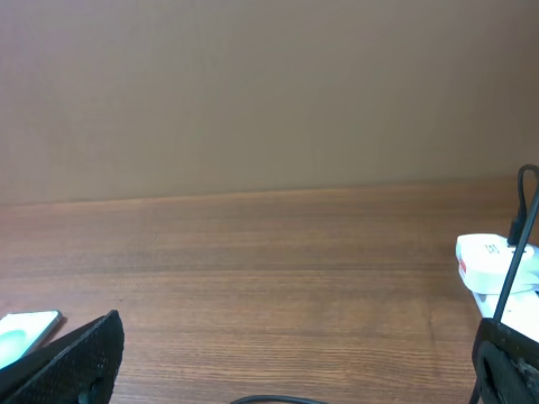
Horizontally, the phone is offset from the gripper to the left.
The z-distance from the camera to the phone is 14.6 inches.
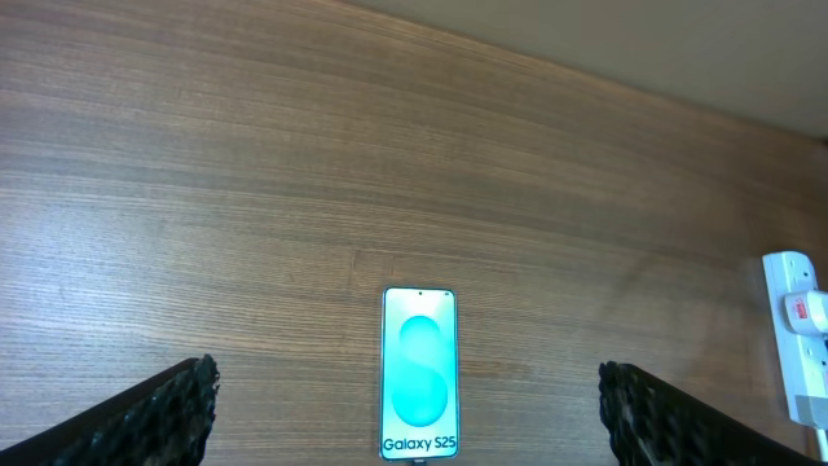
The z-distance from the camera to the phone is 14.9 inches.
